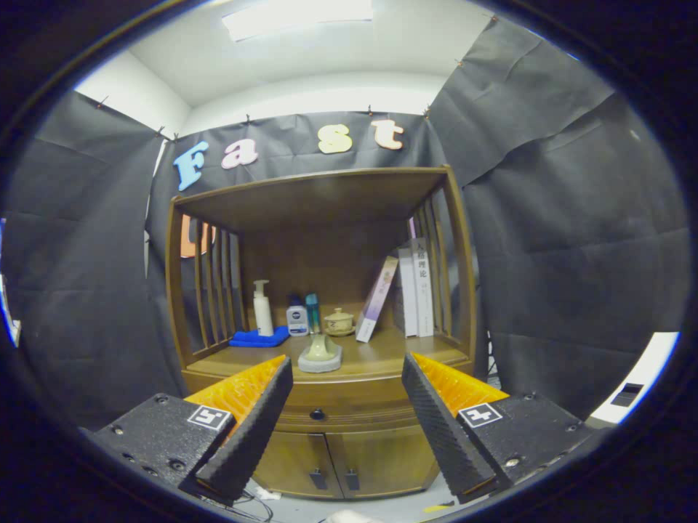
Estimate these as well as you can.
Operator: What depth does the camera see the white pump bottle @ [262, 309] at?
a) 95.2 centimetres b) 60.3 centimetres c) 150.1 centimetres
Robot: b) 60.3 centimetres
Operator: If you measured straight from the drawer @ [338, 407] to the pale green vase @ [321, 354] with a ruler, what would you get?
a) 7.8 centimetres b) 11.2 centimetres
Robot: b) 11.2 centimetres
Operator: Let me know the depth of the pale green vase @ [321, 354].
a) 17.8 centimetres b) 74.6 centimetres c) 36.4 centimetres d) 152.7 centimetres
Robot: c) 36.4 centimetres
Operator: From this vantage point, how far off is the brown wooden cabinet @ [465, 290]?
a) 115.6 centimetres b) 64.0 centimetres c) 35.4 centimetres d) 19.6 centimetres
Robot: c) 35.4 centimetres
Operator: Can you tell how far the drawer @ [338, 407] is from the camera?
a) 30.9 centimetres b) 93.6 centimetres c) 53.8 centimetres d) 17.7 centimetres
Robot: a) 30.9 centimetres
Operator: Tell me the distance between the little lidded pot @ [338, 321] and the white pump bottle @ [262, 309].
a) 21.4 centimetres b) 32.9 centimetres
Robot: a) 21.4 centimetres
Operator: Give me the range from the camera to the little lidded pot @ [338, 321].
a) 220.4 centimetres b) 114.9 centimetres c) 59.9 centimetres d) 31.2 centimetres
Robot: c) 59.9 centimetres
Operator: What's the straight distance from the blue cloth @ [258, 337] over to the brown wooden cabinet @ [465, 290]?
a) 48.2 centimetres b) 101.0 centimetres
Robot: a) 48.2 centimetres
